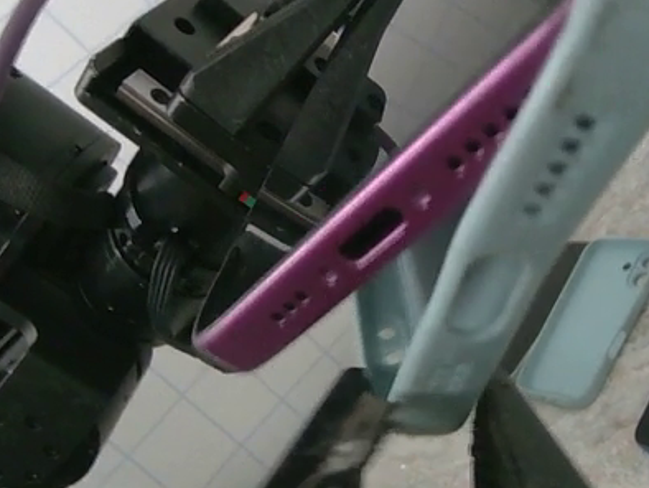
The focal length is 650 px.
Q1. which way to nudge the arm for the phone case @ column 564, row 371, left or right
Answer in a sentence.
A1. Relative to the gripper, the phone case @ column 564, row 371 is on the right.

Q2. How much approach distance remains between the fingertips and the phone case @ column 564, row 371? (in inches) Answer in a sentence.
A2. The phone case @ column 564, row 371 lies ahead of the gripper tips, along the gripper axis, by 11.4 inches.

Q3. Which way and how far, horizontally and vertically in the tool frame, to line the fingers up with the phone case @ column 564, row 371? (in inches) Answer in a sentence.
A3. Aligning the claw with the phone case @ column 564, row 371 in the gripper's frame takes 4.2 inches to the right and 10.6 inches down.

